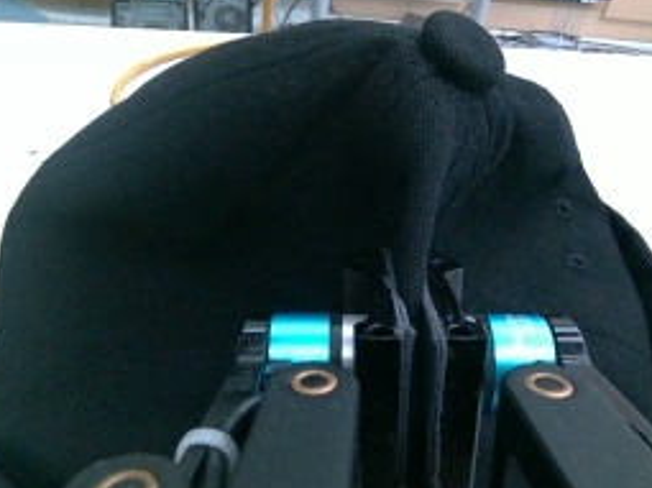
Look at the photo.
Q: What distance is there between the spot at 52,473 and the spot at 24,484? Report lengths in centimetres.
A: Around 0.7cm.
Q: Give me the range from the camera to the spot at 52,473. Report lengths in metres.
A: About 0.119m from the camera.
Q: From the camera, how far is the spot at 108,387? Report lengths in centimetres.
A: Maybe 12.5cm.
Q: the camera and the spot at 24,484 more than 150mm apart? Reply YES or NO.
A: NO.
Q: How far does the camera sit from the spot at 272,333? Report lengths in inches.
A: The spot at 272,333 sits about 3.4in away.
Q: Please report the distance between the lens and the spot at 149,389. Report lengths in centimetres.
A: The depth is 12.5cm.
